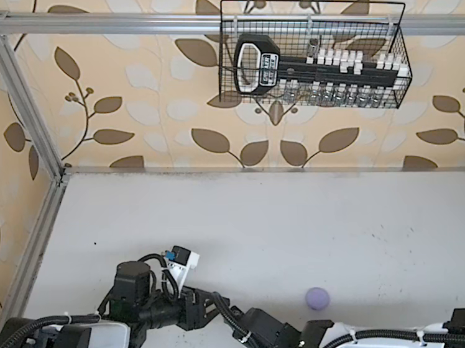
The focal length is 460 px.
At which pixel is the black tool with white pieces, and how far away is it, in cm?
(260, 66), 84.7 cm
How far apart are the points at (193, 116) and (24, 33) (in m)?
0.400
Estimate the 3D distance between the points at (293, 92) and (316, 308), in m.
0.449
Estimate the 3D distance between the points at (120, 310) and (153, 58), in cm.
56.5
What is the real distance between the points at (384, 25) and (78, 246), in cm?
83.1
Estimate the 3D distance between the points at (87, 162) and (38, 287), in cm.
38.6
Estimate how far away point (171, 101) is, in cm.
109.4
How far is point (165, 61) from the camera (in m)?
1.015
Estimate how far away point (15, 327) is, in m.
0.507
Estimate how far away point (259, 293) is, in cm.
99.5
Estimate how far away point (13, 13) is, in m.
0.936
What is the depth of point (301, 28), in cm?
92.2
